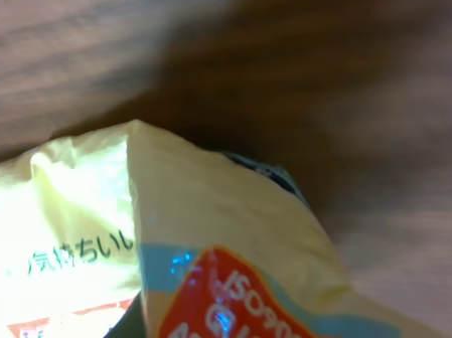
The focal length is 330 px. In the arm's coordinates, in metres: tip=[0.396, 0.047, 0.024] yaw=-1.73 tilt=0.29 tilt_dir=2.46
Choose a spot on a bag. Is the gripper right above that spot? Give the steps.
Bag: at (122, 212)
Where the gripper would land: (206, 202)
Error right in the picture ≈ -0.021 m
Error up in the picture ≈ 0.017 m (as if seen from straight overhead; perspective puts the point's pixel below the landing spot)
Picture right, in the arm's axes = (cos(yaw), sin(yaw)) = (cos(-1.73), sin(-1.73)) = (-0.159, -0.987)
Picture up, in the arm's axes = (-sin(yaw), cos(yaw)) = (0.987, -0.159)
Move = error right × picture right + error up × picture up = -0.021 × (-0.159, -0.987) + 0.017 × (0.987, -0.159) = (0.020, 0.018) m
New position = tip + move = (0.396, 0.047) + (0.020, 0.018) = (0.416, 0.065) m
Distance to move = √(0.020² + 0.018²) = 0.027 m
Lined up (within 0.02 m)? 0.027 ≥ 0.02, so no
